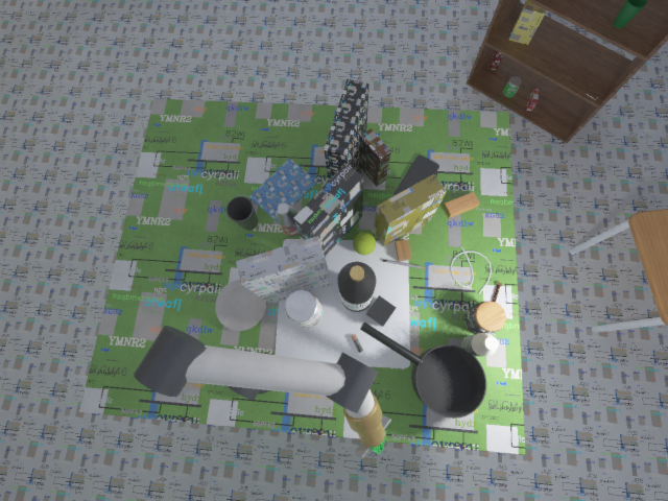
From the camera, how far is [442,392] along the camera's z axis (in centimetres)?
102.3

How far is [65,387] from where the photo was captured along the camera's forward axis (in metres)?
1.867

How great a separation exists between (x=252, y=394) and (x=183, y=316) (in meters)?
0.358

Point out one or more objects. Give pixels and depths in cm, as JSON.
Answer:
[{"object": "book", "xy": [283, 188], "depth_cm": 120.2}, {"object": "bottle", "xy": [286, 219], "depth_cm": 105.1}, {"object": "box", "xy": [408, 210], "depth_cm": 95.4}, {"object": "block", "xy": [381, 310], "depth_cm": 103.5}]

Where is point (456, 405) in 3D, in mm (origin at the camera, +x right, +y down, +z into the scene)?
(320, 404, 1012)

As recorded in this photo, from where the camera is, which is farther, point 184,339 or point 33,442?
point 33,442

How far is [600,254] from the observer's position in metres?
1.914

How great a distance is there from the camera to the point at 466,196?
1.143 metres

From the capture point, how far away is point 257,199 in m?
1.195

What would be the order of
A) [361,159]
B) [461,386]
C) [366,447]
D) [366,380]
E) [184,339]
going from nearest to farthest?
[184,339] → [366,380] → [366,447] → [461,386] → [361,159]

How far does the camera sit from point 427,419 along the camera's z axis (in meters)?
1.011

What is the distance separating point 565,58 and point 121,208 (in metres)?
2.383

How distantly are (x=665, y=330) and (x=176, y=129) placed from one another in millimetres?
2257

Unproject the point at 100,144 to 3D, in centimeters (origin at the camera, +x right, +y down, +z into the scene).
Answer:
(-133.9, -60.8, 223.1)

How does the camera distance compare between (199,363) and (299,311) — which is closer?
(199,363)

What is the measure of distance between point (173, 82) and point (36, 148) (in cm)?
87.2

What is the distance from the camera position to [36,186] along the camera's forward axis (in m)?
2.177

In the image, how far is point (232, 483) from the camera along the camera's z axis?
5.635 ft
